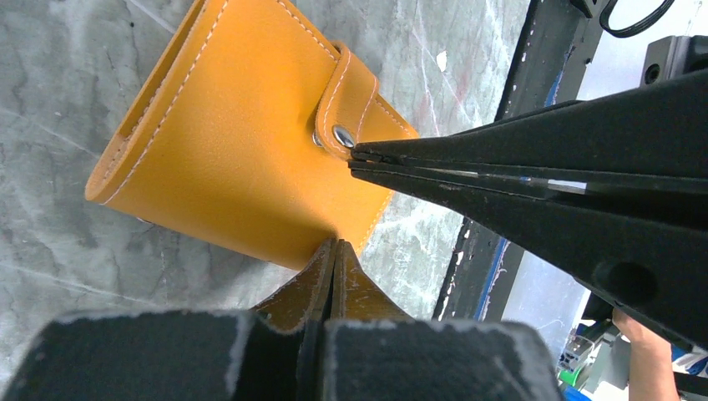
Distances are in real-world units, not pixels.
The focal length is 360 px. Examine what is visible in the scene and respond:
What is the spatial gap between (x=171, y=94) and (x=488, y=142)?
7.7 centimetres

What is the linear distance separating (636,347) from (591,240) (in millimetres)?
955

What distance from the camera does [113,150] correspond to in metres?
0.09

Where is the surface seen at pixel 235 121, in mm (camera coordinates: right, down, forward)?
(-33, -23, 102)

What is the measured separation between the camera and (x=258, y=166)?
4.40 inches

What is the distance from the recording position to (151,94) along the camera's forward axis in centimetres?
9.5

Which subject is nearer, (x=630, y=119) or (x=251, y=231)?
(x=630, y=119)

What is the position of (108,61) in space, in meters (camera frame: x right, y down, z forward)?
(-0.064, -0.037, 0.094)

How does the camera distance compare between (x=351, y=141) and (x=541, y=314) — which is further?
(x=541, y=314)

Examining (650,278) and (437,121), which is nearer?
(650,278)

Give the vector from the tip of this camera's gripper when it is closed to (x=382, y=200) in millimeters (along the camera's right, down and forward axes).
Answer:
(19, -18, 8)

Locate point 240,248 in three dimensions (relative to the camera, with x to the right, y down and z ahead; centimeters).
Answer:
(-3.8, 1.5, 12.0)

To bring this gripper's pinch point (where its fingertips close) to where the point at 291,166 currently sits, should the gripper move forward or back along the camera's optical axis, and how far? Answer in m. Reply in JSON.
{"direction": "back", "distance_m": 0.029}

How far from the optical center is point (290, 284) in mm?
94

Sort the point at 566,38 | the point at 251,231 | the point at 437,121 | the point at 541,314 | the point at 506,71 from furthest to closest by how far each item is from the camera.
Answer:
the point at 541,314
the point at 566,38
the point at 506,71
the point at 437,121
the point at 251,231

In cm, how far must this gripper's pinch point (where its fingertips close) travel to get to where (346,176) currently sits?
3.0

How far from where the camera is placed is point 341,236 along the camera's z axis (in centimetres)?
14.9

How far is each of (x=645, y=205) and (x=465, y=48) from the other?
0.16 meters

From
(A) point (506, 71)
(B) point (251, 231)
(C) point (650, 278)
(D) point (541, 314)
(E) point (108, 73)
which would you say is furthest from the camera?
(D) point (541, 314)

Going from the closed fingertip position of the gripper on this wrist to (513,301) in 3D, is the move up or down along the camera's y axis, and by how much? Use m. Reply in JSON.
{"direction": "down", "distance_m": 0.083}

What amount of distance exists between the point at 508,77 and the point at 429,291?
6.09 inches

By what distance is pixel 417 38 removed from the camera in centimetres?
16.8

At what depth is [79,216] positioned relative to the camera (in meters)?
0.10

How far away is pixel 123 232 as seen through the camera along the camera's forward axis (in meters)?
0.11

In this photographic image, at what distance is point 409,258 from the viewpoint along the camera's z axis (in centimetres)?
21.9

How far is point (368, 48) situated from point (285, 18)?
5.6 centimetres

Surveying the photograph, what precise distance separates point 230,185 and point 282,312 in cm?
4.9
